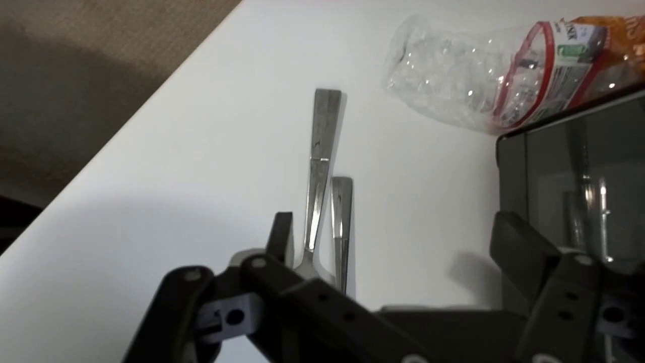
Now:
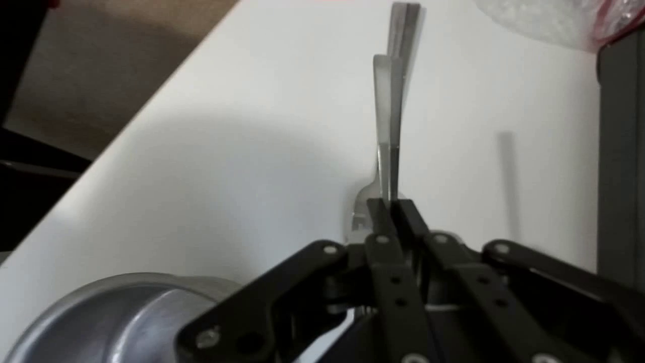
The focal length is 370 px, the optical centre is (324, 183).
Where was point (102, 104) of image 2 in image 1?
[22, 135]
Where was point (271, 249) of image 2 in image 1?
hidden
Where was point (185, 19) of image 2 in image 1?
[117, 45]
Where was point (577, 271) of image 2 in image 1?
on the gripper
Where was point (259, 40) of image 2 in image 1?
[185, 123]
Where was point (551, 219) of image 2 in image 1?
[465, 288]
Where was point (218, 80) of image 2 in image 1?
[142, 164]
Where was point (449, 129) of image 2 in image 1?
[372, 208]
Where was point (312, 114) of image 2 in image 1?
[241, 197]
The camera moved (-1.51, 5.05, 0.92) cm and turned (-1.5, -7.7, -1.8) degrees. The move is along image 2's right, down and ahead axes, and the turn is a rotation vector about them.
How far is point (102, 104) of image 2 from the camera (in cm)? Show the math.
Same point in image 1: (22, 135)
Lens distortion: small
Corrected for the turn = (22, 135) rotated by (1.5, 7.7, 1.8) degrees = (98, 122)
Parallax in y = 122 - 104 = 18 px
Pixels from centre = 122 - 183 = -61 px
Depth = (focal length * move down - pixels from centre * move ahead) / parallax = (370 * 5.05 - (-61) * 0.92) / 18 = (1868.5 - (-56.12)) / 18 = 1924.62 / 18 = 106.9 cm
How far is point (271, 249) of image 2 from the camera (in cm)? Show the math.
Same point in image 1: hidden, so can't triangulate
Depth by eye ≈ 25.7 cm
